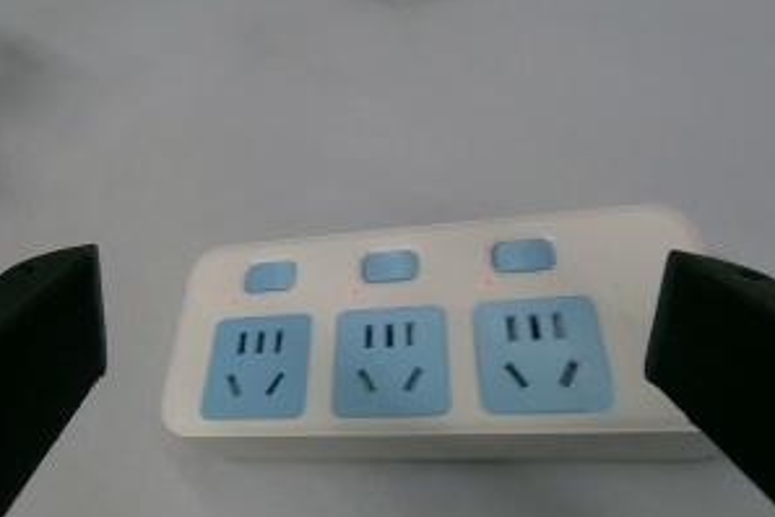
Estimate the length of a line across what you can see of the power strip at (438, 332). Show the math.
Actual size ≈ 7.1 cm
Opposite edges: (438, 227), (438, 455)
Size in the image = 455 - 227 = 228 px
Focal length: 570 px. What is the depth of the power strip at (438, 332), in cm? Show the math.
Distance = focal length · actual size / size in the image = 570 · 7.1 / 228 = 17.8 cm
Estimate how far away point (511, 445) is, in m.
0.155
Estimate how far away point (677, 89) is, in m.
0.229
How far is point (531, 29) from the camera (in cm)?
27.4
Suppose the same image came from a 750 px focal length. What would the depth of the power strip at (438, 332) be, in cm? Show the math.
Distance = focal length · actual size / size in the image = 750 · 7.1 / 228 = 23.4 cm
